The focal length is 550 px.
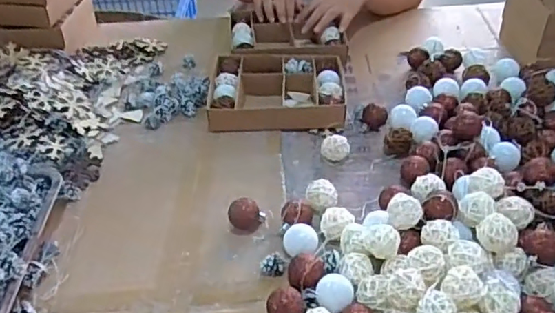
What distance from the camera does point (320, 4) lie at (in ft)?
3.300

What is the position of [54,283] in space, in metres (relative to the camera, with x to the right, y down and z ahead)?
(-0.249, 0.141, 0.611)

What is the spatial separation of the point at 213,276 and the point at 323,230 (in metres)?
0.136

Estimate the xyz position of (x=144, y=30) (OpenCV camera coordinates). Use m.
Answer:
(-0.254, -0.240, 1.051)

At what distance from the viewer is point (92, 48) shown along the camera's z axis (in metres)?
1.030

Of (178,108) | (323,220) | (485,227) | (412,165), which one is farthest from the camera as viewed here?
(178,108)

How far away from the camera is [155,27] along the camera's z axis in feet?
3.457

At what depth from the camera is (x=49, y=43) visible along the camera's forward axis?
37.82 inches

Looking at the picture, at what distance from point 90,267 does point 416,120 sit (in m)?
0.470

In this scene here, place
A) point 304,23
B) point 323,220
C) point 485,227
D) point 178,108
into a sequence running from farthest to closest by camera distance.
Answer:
1. point 304,23
2. point 178,108
3. point 323,220
4. point 485,227

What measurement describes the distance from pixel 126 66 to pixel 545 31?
2.278 feet

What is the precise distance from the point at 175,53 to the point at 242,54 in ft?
0.516

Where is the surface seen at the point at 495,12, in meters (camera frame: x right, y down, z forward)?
(0.432, -0.284, 1.088)

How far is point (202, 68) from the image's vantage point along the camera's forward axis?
965 mm

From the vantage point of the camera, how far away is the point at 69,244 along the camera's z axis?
65.9 cm

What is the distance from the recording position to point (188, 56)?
975mm

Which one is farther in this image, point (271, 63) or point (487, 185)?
point (271, 63)

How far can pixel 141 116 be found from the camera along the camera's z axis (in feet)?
2.827

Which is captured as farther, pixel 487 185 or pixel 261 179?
pixel 261 179

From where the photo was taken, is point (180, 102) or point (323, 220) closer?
point (323, 220)

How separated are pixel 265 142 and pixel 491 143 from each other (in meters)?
0.311

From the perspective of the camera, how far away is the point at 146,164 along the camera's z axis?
776 mm

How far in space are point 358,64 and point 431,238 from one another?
0.453 metres
